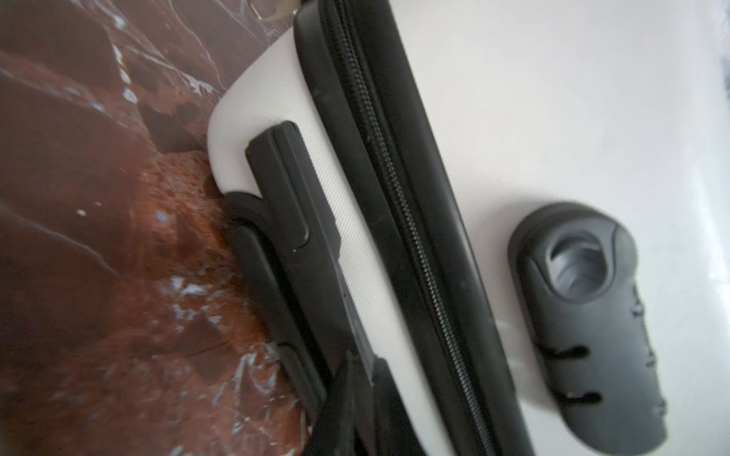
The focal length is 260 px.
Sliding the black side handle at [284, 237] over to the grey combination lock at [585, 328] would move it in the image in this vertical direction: down.
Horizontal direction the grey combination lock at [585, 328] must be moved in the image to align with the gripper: left.
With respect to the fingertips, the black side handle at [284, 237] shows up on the left side of the frame.
